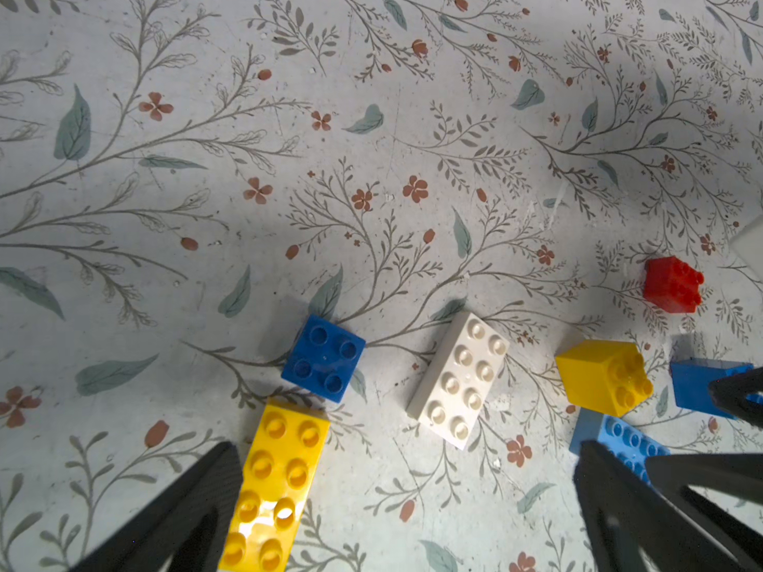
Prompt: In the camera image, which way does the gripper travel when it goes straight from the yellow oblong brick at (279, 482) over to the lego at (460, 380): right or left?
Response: right

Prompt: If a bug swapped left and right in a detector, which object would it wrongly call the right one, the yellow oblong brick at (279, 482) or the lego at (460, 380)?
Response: the yellow oblong brick

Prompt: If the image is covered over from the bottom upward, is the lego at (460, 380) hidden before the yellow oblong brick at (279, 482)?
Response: no

